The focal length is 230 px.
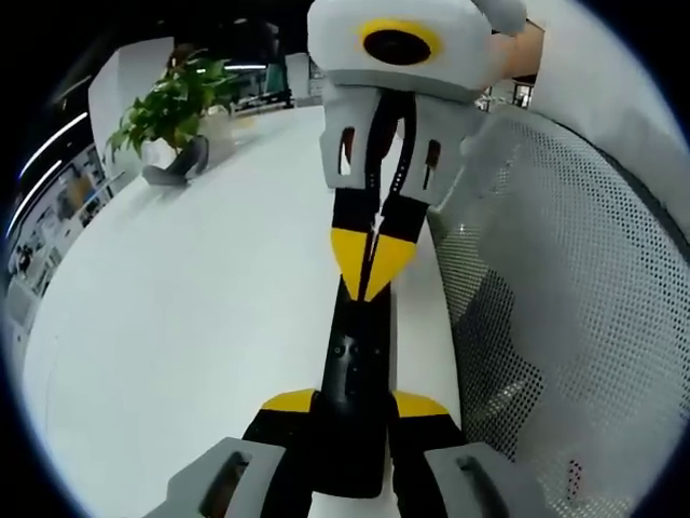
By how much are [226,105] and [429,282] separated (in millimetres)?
625

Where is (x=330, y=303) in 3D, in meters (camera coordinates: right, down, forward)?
(-0.020, 0.019, 0.168)

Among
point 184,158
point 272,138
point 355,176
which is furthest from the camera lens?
point 272,138

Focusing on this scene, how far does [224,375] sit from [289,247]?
0.128 m

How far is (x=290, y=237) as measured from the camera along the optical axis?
0.717ft

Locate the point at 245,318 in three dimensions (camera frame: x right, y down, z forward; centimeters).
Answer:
(-8.6, 3.1, 15.8)

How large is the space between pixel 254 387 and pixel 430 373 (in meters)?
0.113

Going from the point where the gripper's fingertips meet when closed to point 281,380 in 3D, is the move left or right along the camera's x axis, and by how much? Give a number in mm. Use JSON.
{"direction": "left", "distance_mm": 45}

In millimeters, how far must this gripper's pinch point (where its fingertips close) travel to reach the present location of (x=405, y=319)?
55

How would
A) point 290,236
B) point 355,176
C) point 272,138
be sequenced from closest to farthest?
point 355,176 → point 290,236 → point 272,138

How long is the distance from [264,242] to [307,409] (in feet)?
0.576

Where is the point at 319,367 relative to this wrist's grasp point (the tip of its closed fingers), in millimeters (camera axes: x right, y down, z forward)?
(-21, 6, 12)

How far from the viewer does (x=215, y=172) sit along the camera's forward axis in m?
0.377

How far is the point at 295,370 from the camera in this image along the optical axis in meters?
0.134

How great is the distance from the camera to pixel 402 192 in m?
0.109

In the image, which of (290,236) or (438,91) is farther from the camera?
(290,236)

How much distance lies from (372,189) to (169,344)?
196 millimetres

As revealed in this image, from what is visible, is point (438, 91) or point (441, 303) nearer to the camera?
point (438, 91)

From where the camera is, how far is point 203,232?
0.766 ft

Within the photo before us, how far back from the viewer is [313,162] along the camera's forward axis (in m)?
0.357

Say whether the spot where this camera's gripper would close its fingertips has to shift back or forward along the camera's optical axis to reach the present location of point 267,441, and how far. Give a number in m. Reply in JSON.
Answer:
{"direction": "back", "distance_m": 0.064}

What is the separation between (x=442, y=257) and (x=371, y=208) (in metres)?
0.126

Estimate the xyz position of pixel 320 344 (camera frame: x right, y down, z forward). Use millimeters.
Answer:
(-25, 44, 147)

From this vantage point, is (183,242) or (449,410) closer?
(449,410)

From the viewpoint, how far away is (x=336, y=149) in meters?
0.105

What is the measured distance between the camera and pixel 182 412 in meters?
0.104

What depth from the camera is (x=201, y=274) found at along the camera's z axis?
0.188 meters
